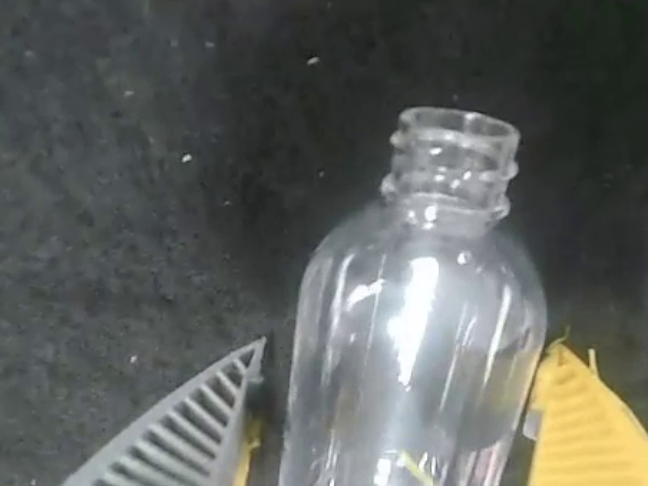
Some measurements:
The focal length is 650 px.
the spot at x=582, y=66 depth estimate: 116mm
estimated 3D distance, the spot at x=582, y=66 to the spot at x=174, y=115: 74mm
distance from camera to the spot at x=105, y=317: 136mm
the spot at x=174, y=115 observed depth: 120mm
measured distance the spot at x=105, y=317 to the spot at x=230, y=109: 51mm
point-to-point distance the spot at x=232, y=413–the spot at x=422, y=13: 75mm
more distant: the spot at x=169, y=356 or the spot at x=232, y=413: the spot at x=169, y=356
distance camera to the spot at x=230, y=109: 120mm
